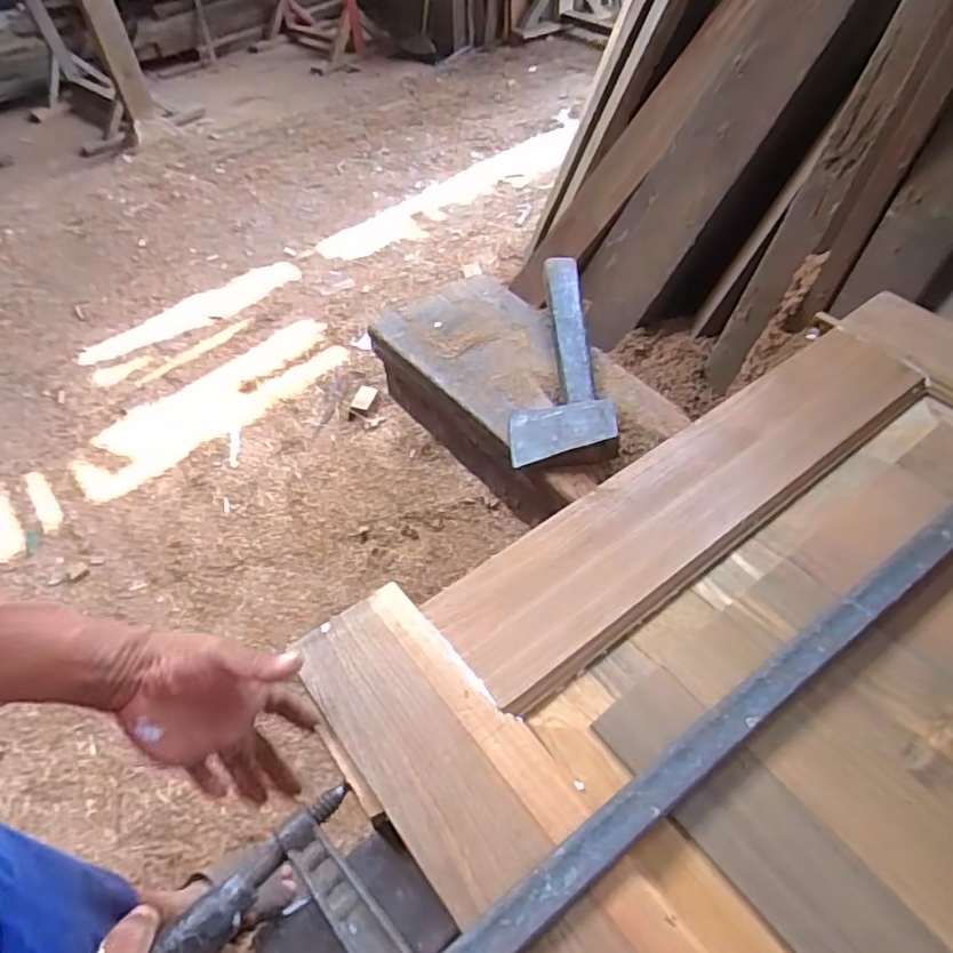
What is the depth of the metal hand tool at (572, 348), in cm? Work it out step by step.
Opposite edges: (546, 260), (596, 446)
Physical size across the line of sight ≈ 22.6 cm
Size in pixels = √((596 - 546)² + (446 - 260)²) = 193 px
Focal length ≈ 680 px
Distance = focal length · physical size / size in pixels = 680 · 22.6 / 193 = 79.6 cm
